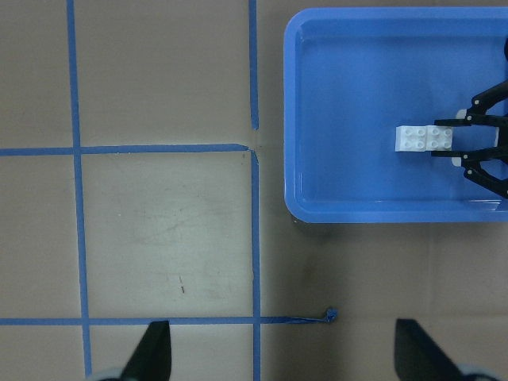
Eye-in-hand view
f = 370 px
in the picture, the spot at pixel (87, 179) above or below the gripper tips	above
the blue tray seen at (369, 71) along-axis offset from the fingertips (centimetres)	34.3
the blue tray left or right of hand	right
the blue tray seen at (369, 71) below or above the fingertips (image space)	above
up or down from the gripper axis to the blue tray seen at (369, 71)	up
